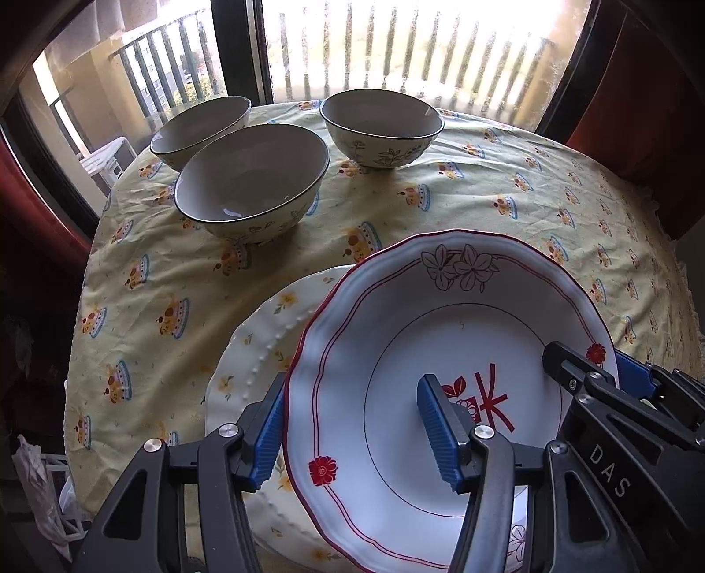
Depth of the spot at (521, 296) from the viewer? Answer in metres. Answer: ~0.127 metres.
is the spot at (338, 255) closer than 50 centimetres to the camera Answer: Yes.
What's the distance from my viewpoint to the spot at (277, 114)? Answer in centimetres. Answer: ~31.9 centimetres.
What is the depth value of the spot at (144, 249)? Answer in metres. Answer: ~0.222 metres.
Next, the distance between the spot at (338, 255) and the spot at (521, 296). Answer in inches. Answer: ~5.7 inches.
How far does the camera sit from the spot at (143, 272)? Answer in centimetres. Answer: ~21.2 centimetres.
